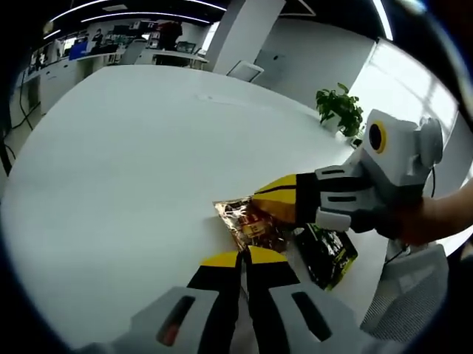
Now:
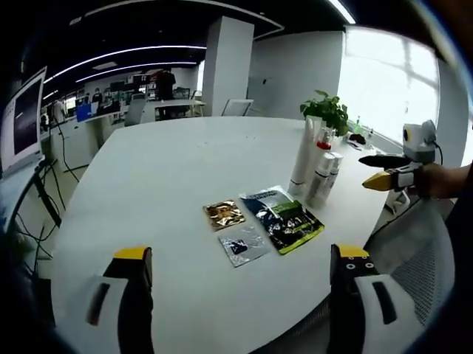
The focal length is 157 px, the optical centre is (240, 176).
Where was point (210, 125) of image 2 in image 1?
[214, 81]
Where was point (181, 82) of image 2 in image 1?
[188, 37]
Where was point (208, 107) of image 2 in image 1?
[210, 67]
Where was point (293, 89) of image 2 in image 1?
[303, 74]
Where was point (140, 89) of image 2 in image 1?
[143, 35]
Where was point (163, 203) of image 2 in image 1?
[131, 188]
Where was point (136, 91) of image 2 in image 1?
[138, 37]
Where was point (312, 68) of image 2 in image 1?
[330, 61]
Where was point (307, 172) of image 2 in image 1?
hidden
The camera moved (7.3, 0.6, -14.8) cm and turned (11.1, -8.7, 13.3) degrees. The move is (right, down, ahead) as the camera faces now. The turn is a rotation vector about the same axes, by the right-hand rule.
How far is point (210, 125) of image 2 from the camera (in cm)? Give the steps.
In image 1: (214, 81)
Lens distortion: too large to triangulate
Estimated depth ≈ 88.1 cm
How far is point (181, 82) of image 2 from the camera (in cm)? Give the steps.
In image 1: (188, 37)
Lens distortion: too large to triangulate
Estimated depth ≈ 498.4 cm
